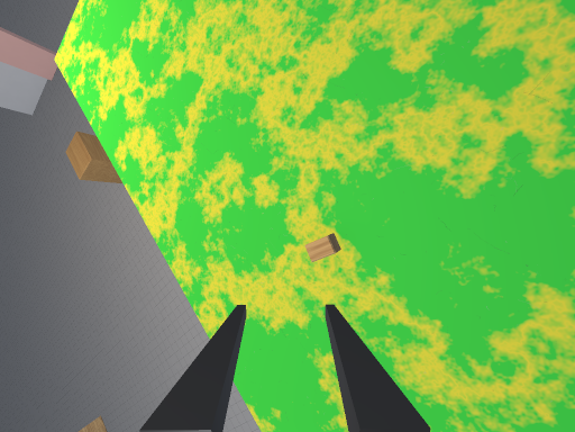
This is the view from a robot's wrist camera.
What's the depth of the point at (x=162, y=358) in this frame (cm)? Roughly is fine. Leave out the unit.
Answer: 139
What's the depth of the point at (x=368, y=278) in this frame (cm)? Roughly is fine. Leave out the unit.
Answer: 25
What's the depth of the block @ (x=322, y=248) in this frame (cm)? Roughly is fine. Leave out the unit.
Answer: 24
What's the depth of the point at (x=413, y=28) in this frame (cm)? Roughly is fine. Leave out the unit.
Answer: 22
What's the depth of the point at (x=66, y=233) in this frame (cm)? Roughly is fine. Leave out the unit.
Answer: 180
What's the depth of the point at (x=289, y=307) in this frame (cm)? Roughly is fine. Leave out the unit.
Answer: 28
